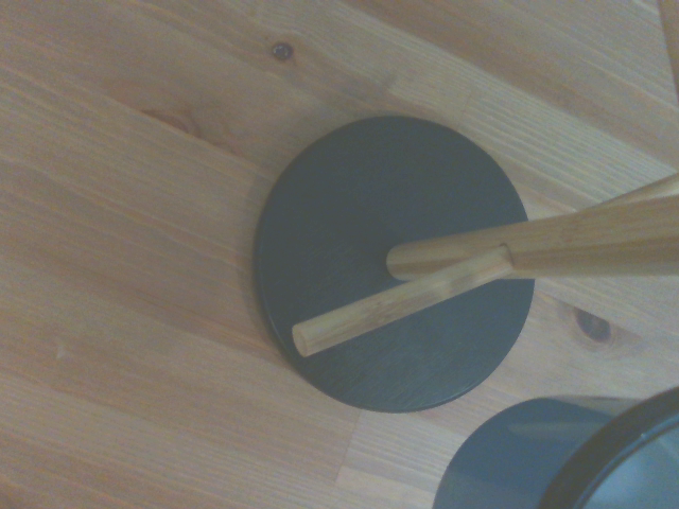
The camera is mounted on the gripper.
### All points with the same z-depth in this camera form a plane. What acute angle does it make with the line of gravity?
approximately 75 degrees

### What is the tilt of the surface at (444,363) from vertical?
approximately 88 degrees

